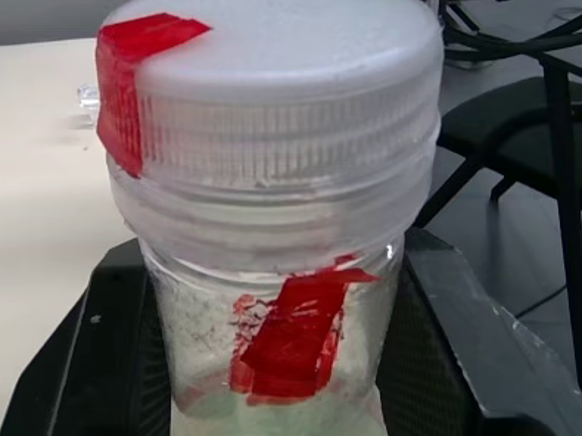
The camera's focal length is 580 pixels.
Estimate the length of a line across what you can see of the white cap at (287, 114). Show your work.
Physical span ≈ 3.0 cm
Edge pixels: (140, 120), (437, 109)
Apparent span = √((437 − 140)² + (120 − 109)²) = 297 px
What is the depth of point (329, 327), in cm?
6.7
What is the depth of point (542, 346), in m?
0.061
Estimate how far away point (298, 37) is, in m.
0.060
